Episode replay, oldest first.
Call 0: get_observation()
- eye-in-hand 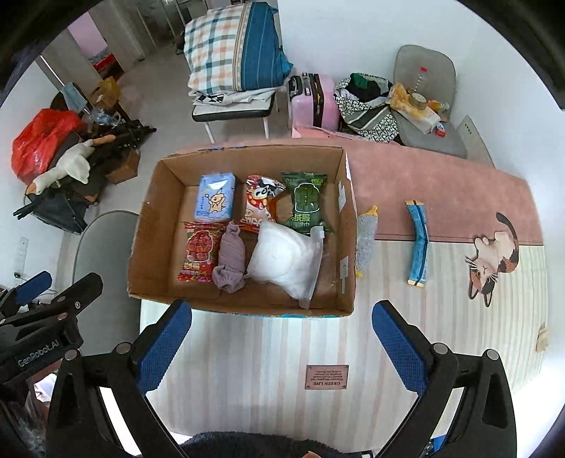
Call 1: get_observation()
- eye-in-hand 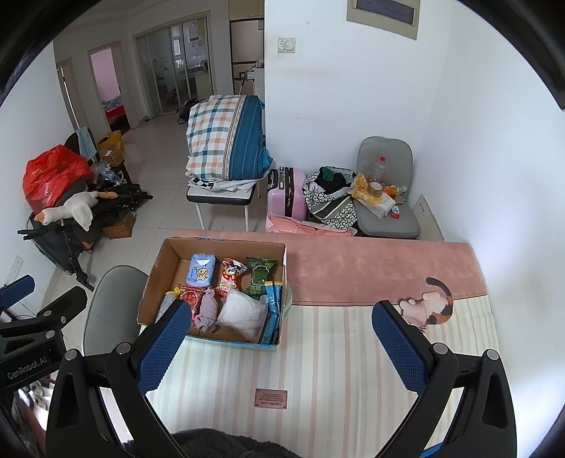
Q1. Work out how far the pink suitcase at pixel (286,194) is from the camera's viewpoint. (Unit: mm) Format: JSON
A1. {"answer_mm": 1091}

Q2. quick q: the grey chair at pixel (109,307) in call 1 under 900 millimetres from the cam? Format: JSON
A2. {"answer": true}

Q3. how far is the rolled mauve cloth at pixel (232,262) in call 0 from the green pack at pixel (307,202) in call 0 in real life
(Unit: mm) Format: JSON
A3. {"answer_mm": 146}

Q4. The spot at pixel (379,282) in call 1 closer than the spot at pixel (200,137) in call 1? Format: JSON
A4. {"answer": true}

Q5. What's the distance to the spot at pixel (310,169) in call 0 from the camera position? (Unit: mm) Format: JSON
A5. {"answer_mm": 349}

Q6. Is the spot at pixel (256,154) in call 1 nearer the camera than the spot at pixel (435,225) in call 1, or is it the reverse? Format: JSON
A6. {"answer": "spot at pixel (435,225) in call 1"}

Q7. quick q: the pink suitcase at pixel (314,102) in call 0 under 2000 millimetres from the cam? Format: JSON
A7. {"answer": true}

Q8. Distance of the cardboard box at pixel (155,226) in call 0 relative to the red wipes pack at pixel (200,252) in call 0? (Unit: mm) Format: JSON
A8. {"answer_mm": 96}

